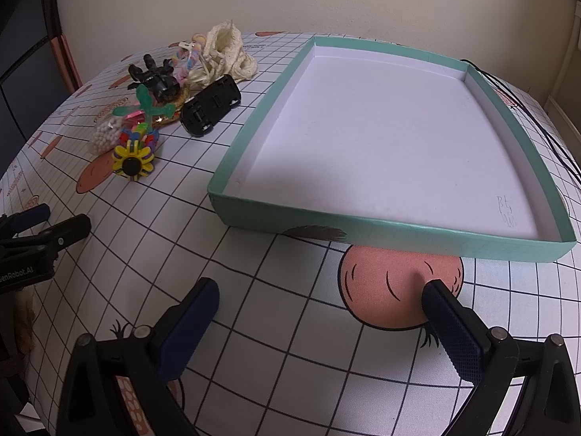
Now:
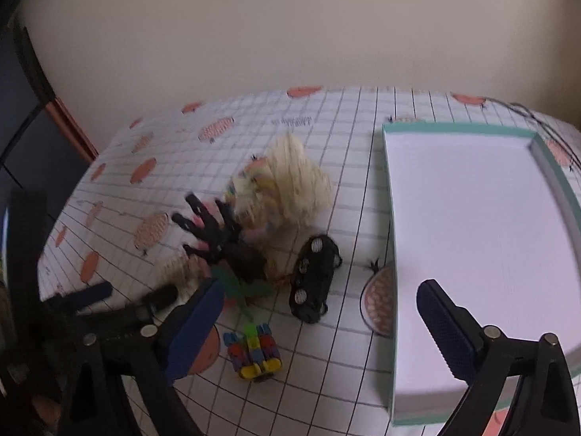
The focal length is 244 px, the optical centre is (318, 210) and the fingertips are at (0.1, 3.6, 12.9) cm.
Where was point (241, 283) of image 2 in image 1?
[153, 103]
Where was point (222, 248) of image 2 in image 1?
[150, 79]
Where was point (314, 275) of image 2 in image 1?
[209, 99]
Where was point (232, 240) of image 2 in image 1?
[161, 75]
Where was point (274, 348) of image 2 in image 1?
[152, 143]
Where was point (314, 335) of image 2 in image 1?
[192, 147]
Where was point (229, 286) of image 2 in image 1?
[144, 105]
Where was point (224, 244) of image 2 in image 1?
[153, 77]
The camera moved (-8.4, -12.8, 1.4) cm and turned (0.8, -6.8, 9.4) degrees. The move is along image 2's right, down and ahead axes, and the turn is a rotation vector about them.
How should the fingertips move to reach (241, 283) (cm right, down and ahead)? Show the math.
In image 1: (153, 103)
Lens distortion: too large to triangulate
Estimated depth ~ 18.2 cm
Right of the camera ~ -6.2 cm
Down from the camera ~ 5.8 cm
Offset = (right, down, depth) - fingertips = (-6.2, 5.8, 18.2) - (0.1, 3.6, 12.9) = (-6.3, 2.2, 5.3) cm
Between the fingers? no
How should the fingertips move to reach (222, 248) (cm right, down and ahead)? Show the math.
In image 1: (150, 79)
Lens distortion: too large to triangulate
Estimated depth ~ 17.9 cm
Right of the camera ~ -7.6 cm
Down from the camera ~ 2.9 cm
Offset = (right, down, depth) - fingertips = (-7.6, 2.9, 17.9) - (0.1, 3.6, 12.9) = (-7.7, -0.7, 5.0) cm
Between the fingers? no
